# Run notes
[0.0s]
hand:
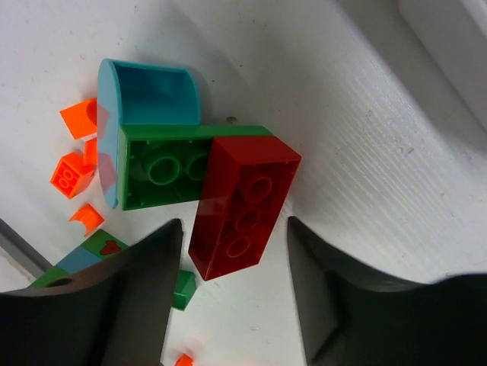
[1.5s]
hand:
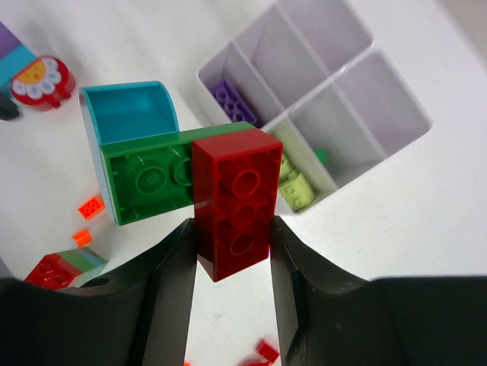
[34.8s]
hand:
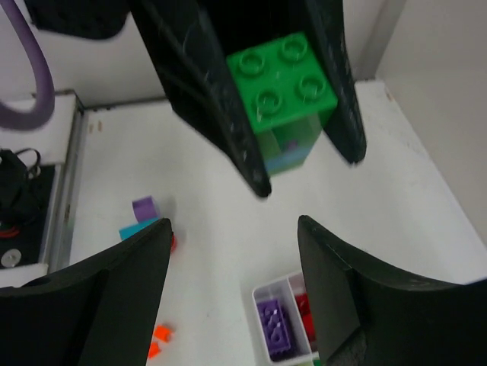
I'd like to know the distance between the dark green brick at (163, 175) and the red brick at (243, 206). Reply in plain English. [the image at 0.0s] The segment joining the dark green brick at (163, 175) and the red brick at (243, 206) has a length of 0.03 m.
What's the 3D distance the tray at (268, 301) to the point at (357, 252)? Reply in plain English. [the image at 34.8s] The straight-line distance between the tray at (268, 301) and the point at (357, 252) is 0.35 m.
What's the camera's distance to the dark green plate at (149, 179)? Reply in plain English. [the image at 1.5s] The camera is separated from the dark green plate at (149, 179) by 0.12 m.
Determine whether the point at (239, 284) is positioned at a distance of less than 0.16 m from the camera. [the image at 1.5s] no
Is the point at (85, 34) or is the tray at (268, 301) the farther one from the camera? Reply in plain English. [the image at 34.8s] Of the point at (85, 34) and the tray at (268, 301), the more remote from the camera is the tray at (268, 301).
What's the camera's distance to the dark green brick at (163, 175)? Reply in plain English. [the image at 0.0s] Relative to the camera, the dark green brick at (163, 175) sits at a depth of 0.12 m.
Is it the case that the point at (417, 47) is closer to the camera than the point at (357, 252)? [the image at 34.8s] no
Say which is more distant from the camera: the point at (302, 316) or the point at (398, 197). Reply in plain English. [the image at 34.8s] Out of the point at (302, 316) and the point at (398, 197), the one further from the camera is the point at (398, 197).
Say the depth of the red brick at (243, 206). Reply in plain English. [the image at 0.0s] The camera is separated from the red brick at (243, 206) by 0.12 m.
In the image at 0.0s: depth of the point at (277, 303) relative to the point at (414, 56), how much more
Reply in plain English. Taking the point at (414, 56) as the reference, the point at (277, 303) is farther away by 0.08 m.
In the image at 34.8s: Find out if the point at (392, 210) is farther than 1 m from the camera no
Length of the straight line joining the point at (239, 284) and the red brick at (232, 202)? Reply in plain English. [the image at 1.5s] A straight line from the point at (239, 284) to the red brick at (232, 202) would be 0.27 m long.
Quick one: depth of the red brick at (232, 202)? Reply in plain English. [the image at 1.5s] The red brick at (232, 202) sits 0.12 m from the camera.
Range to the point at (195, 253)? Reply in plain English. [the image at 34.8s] Measured from the camera, the point at (195, 253) is 0.50 m away.
